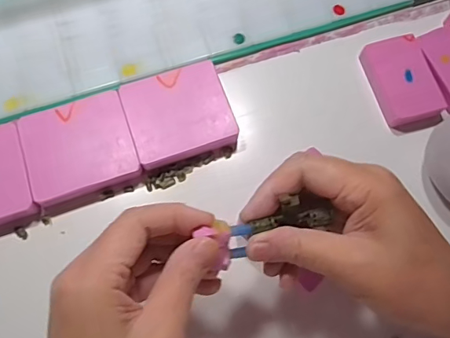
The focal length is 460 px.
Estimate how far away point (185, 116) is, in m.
0.345
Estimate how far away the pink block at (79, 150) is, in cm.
34.1
